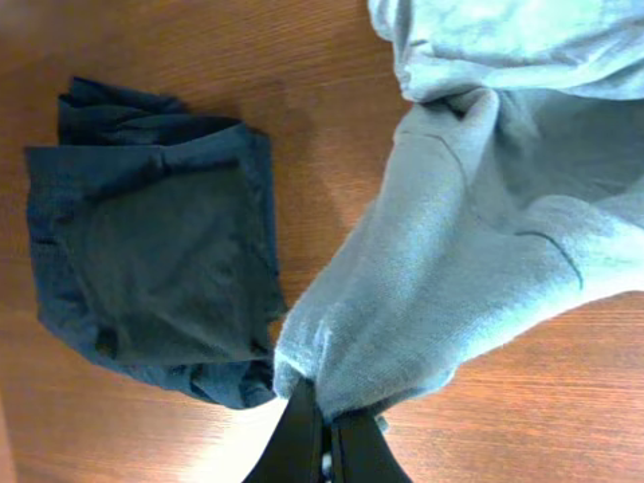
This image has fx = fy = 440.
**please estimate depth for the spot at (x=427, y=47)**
10.4 in

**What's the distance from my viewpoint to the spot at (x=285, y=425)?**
2.8 in

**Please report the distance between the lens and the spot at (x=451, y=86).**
10.2 in

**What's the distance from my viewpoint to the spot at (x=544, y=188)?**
10.0 in

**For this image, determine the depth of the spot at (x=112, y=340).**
14.6 in

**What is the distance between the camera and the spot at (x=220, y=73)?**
14.8 in

